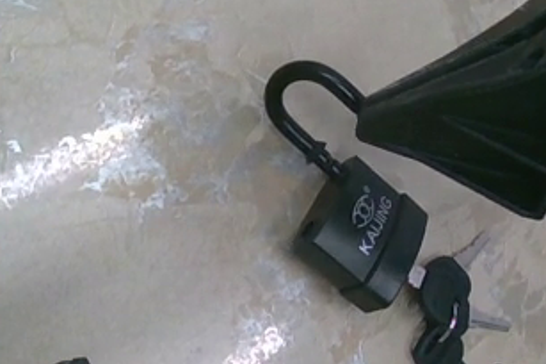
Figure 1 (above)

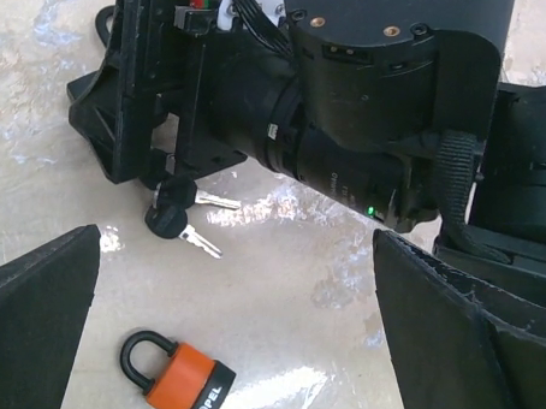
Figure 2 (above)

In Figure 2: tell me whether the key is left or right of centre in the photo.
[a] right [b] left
b
